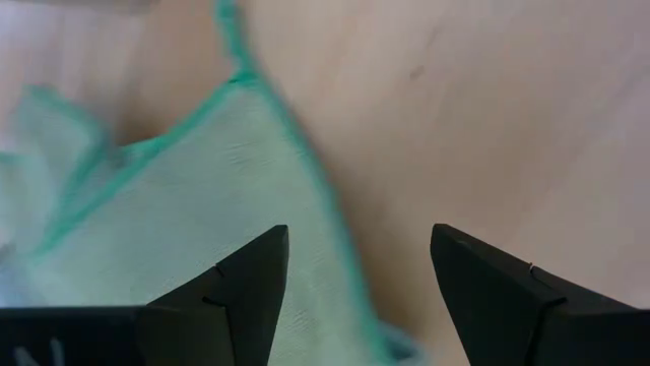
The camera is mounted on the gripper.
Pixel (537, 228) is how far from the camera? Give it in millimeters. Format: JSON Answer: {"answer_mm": 128}
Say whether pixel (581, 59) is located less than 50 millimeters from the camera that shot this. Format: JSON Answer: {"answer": false}
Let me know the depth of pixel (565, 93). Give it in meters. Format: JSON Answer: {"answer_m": 0.113}
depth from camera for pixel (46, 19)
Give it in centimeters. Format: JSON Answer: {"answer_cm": 17.4}
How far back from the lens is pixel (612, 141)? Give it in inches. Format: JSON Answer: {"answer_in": 4.5}
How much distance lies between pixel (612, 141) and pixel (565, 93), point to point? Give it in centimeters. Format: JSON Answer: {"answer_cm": 2.4}
